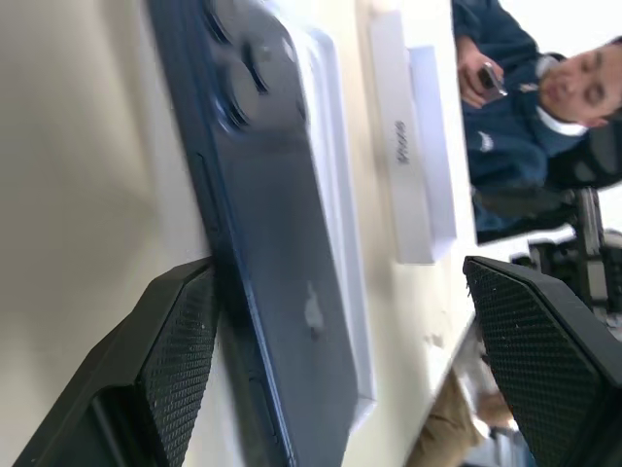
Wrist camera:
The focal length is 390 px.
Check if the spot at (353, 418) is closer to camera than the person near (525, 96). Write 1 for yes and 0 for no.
1
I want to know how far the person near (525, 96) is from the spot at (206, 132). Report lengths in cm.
The estimated distance from the spot at (206, 132) to the person near (525, 96) is 103.1 centimeters.
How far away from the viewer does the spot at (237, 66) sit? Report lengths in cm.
The spot at (237, 66) lies at roughly 11.0 centimeters from the camera.
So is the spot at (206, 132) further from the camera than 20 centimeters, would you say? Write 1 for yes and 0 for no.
0
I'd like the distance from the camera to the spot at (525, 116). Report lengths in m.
The spot at (525, 116) is at a depth of 0.918 meters.
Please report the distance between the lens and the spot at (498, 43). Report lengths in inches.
The distance between the lens and the spot at (498, 43) is 37.0 inches.
